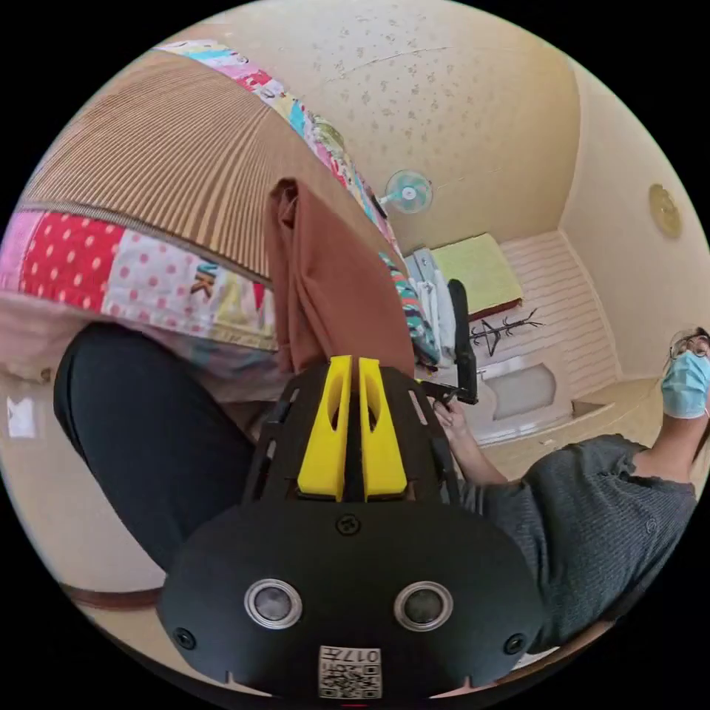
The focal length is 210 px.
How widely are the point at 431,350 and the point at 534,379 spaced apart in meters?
2.584

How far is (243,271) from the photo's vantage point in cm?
22.6

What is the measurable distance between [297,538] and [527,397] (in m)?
3.238

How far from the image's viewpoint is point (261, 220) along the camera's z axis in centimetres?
27.4

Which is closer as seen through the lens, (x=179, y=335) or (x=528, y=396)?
(x=179, y=335)

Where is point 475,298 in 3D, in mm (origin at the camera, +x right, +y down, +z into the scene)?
(1534, -839, 2398)

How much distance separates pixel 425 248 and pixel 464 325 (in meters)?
2.191

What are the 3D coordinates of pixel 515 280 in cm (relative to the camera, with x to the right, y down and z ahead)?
(209.3, -109.5, 219.0)

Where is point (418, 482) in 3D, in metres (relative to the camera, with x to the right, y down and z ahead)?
(0.020, 0.040, 0.062)

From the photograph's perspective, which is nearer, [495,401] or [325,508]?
[325,508]

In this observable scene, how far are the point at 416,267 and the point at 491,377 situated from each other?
1.800 m

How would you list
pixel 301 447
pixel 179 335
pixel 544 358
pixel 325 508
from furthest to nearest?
pixel 544 358
pixel 179 335
pixel 301 447
pixel 325 508

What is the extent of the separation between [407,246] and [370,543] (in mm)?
2970

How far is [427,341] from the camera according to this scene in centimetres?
71.9

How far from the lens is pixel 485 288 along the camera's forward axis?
2347 mm

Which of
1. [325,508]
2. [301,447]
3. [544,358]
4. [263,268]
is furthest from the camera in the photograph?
[544,358]

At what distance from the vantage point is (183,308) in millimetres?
169

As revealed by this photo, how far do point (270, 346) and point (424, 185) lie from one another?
6.621ft

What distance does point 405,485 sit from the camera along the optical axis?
0.062m

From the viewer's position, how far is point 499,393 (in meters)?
2.459

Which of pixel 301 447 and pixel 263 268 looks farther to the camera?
pixel 263 268

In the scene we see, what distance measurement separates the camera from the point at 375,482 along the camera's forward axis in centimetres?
6.2

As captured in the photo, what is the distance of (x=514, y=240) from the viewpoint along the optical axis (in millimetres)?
2460
